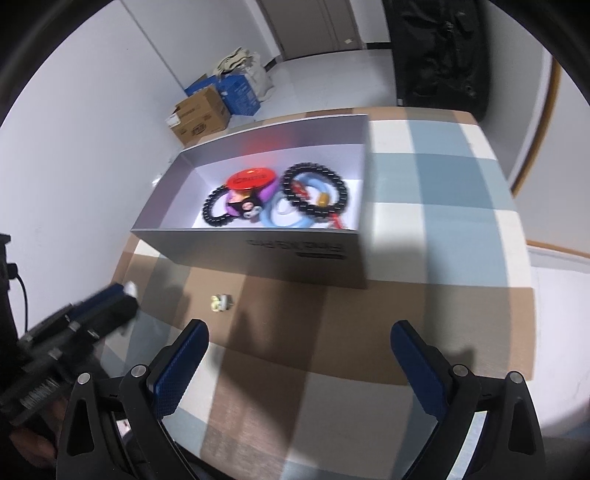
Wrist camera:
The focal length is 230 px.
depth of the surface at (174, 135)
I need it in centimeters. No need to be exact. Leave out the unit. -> 96
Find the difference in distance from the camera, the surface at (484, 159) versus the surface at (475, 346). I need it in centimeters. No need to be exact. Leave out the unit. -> 5
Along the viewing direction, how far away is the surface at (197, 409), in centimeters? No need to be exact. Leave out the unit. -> 13
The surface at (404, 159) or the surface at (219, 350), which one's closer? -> surface at (219, 350)
